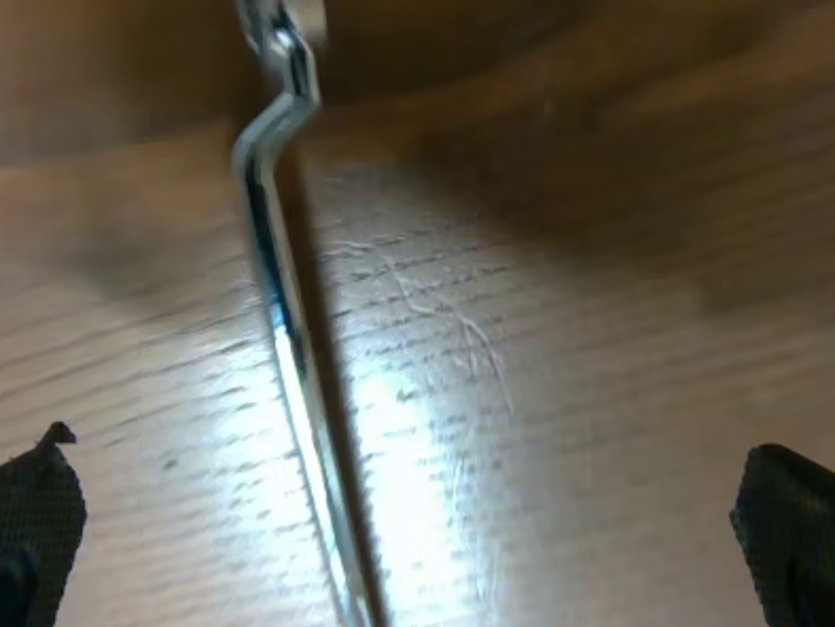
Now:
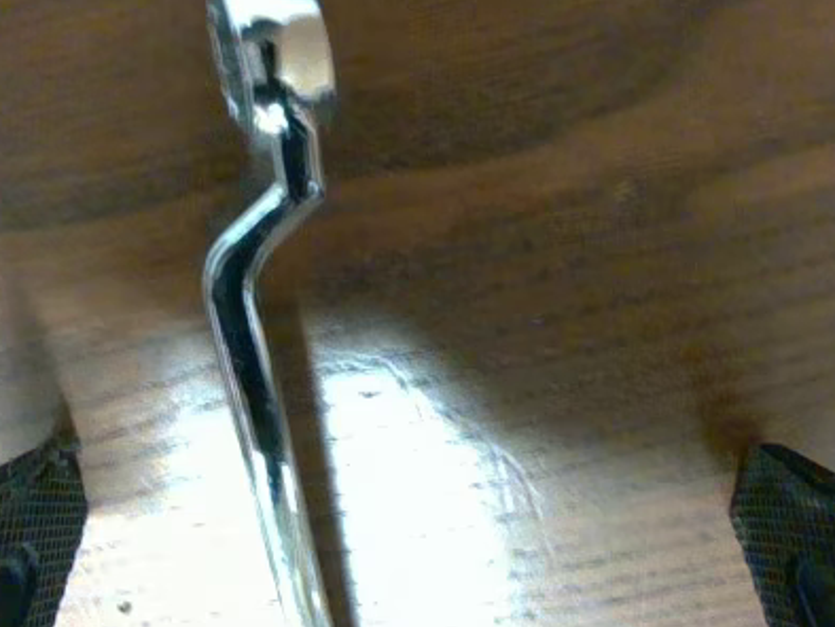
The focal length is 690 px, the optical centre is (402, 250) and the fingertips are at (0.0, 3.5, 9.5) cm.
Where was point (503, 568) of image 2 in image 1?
[473, 423]
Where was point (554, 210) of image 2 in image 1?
[498, 124]
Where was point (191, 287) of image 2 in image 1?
[223, 192]
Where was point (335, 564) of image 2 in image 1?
[344, 423]
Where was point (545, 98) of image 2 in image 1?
[487, 35]
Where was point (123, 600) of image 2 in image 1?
[168, 460]
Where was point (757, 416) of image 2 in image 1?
[671, 286]
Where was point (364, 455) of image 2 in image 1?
[360, 327]
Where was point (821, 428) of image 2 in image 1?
[721, 296]
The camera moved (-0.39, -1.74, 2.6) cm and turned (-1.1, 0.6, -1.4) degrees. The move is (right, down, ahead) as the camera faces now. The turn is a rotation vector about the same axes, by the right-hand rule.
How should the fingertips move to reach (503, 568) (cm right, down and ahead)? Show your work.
In image 1: (473, 423)
Lens distortion: small
Without the rotation = (473, 423) rotated by (1.1, -0.6, 1.4) degrees = (461, 410)
Disparity in y = 410 - 568 = -158 px
Pixels from centre = 410 - 250 = 160 px
Depth = (focal length * move down - pixels from centre * move ahead) / disparity = (690 * (-1.74) - 160 * 2.6) / (-158) = (-1200.6 - 416) / (-158) = -1616.6 / (-158) = 10.2 cm
Right of the camera = (x - centre x) * depth / focal length = (503 - 402) * 10.2 / 690 = 1.5 cm
Down from the camera = (y - centre y) * depth / focal length = (568 - 250) * 10.2 / 690 = 4.7 cm
From the fingertips = (right, down, depth) - fingertips = (1.5, 4.7, 10.2) - (0.0, 3.5, 9.5) = (1.5, 1.2, 0.7) cm
Would the fingertips close on that exact spot? maybe
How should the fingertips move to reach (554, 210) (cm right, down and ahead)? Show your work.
In image 1: (498, 124)
Lens distortion: small
Without the rotation = (498, 124) rotated by (1.1, -0.6, 1.4) degrees = (494, 113)
Disparity in y = 113 - 210 = -97 px
Pixels from centre = 113 - 250 = -137 px
Depth = (focal length * move down - pixels from centre * move ahead) / disparity = (690 * (-1.74) - (-137) * 2.6) / (-97) = (-1200.6 - (-356.2)) / (-97) = -844.4 / (-97) = 8.7 cm
Right of the camera = (x - centre x) * depth / focal length = (554 - 402) * 8.7 / 690 = 1.9 cm
Down from the camera = (y - centre y) * depth / focal length = (210 - 250) * 8.7 / 690 = -0.5 cm
From the fingertips = (right, down, depth) - fingertips = (1.9, -0.5, 8.7) - (0.0, 3.5, 9.5) = (1.9, -4.0, -0.8) cm
Would the fingertips close on that exact spot? no
